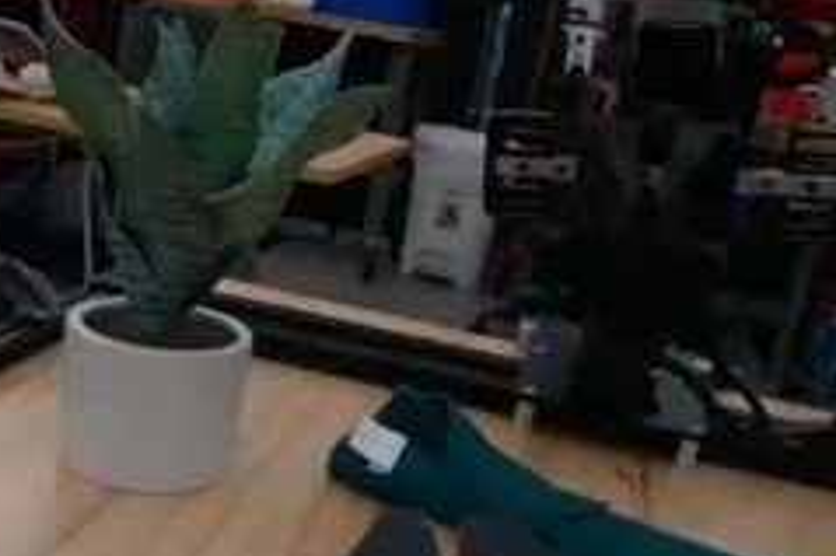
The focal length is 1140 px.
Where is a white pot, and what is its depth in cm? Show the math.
Position in the image: (152, 400)
Edge pixels: (62, 388), (239, 408)
Size in the image = √((239 − 62)² + (408 − 388)²) = 178 px
Real size ≈ 9.0 cm
Distance from the camera = focal length × real size ÷ size in the image = 1140 × 9.0 ÷ 178 = 57.6 cm
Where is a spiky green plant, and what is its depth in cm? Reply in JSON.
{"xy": [201, 145], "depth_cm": 55.0}
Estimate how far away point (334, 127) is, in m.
0.571
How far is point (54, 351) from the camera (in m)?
0.752
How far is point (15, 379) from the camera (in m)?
0.696
